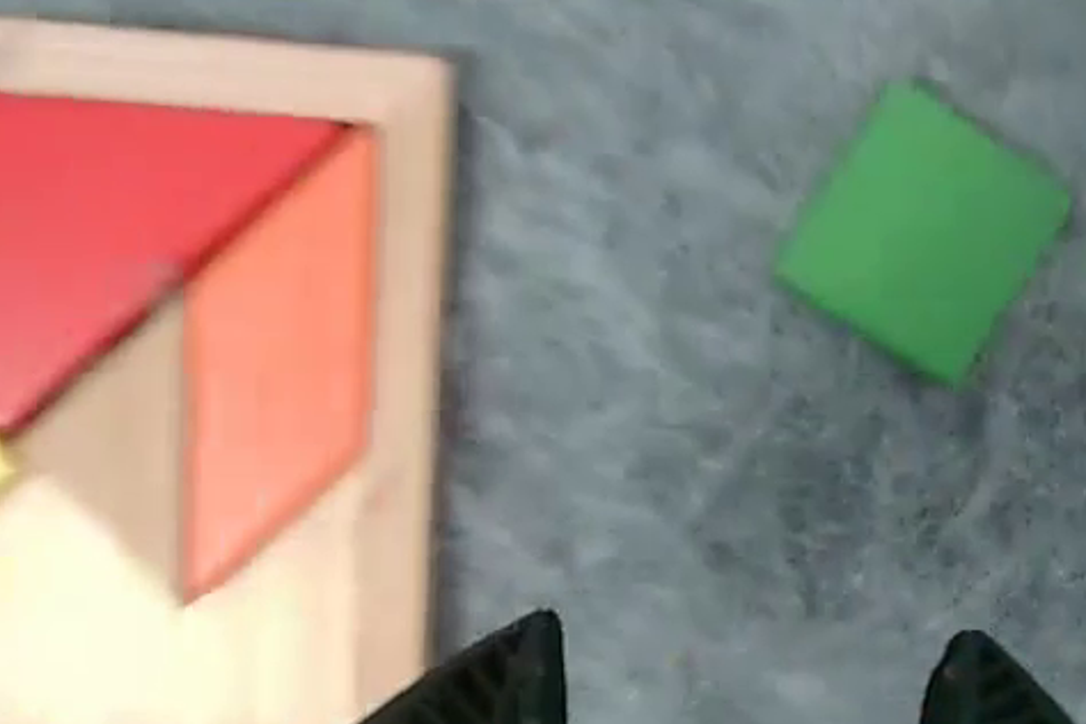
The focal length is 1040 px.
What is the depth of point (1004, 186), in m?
0.17
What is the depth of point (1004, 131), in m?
0.17
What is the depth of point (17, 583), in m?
0.16
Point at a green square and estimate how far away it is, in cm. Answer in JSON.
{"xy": [922, 237], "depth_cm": 16.5}
